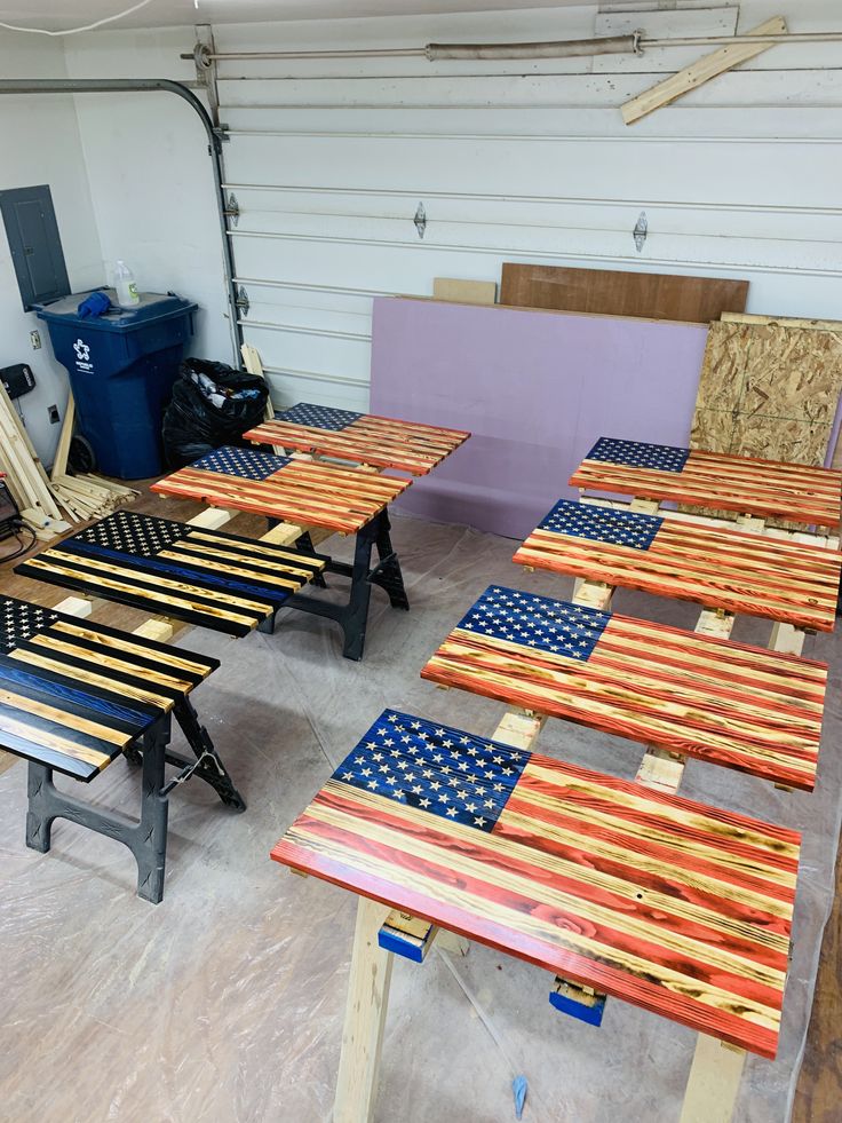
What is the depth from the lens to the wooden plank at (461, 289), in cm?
480.5
